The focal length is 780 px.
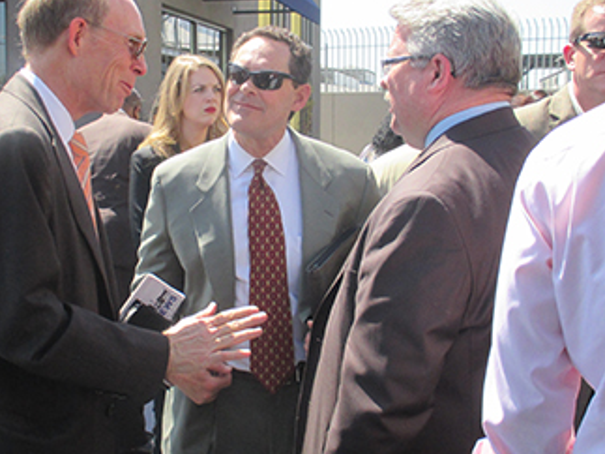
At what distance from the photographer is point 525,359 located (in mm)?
1256

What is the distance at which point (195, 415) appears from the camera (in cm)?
233

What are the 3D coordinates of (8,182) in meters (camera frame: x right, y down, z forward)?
(-0.61, -0.09, 1.57)

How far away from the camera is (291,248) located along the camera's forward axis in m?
2.45

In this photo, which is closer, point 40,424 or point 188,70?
point 40,424

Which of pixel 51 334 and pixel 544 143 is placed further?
pixel 51 334

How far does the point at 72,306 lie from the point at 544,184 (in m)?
1.01

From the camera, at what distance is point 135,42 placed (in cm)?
199

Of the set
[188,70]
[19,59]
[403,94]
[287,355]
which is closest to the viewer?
[403,94]

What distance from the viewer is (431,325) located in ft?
4.93

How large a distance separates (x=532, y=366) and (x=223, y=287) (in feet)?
4.13

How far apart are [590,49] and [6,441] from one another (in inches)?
109

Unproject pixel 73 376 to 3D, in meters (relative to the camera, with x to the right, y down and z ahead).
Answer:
(-0.49, 0.32, 1.64)

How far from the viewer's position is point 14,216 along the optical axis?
1.57 metres

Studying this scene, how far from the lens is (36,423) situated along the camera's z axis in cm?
169

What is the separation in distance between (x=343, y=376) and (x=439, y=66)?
73 cm

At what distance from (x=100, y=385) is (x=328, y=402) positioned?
0.50 m

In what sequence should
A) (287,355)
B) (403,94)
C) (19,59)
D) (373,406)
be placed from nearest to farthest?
(373,406), (403,94), (287,355), (19,59)

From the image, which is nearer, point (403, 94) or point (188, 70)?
point (403, 94)

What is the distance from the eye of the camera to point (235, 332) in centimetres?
197

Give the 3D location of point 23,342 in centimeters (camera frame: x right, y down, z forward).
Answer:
(-58, 24, 157)

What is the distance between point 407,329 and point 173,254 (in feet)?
3.88

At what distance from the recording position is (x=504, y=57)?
5.88ft
